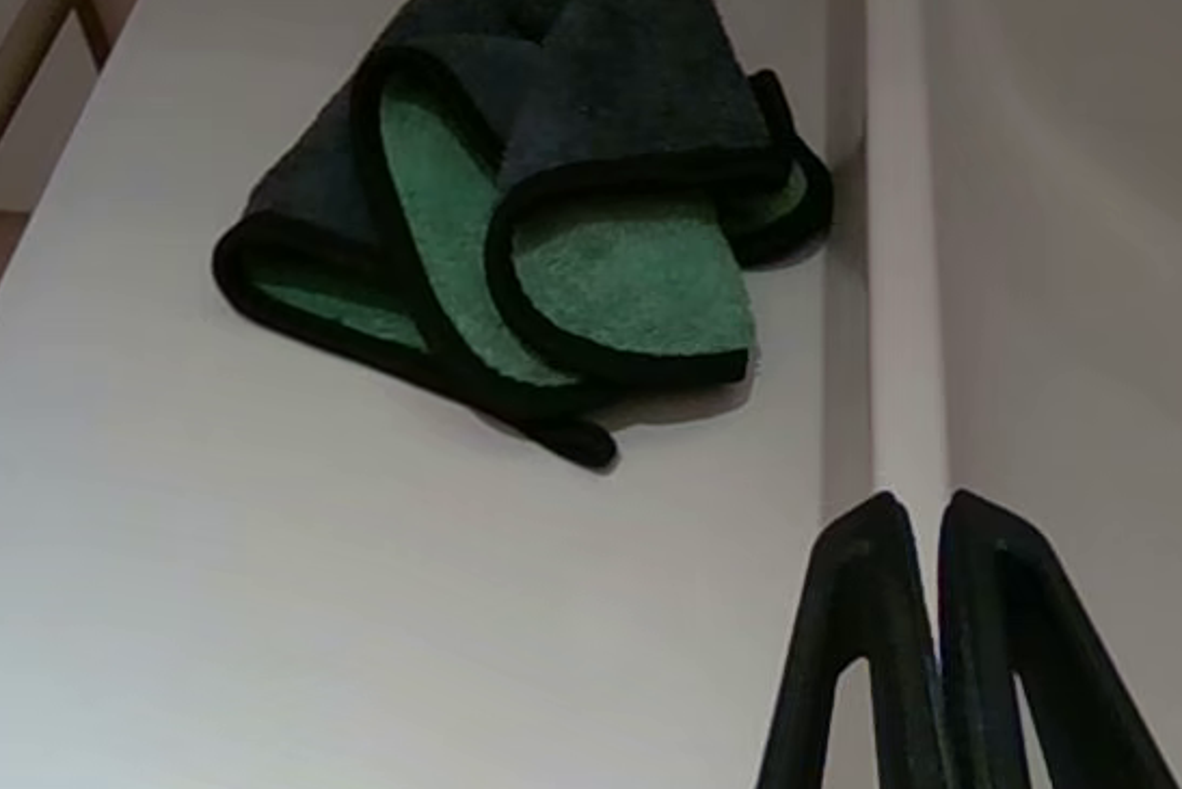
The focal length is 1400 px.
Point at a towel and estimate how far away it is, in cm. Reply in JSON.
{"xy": [498, 236], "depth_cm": 33.3}
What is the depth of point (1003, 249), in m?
0.428
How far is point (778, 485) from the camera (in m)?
0.352
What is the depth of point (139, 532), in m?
0.323
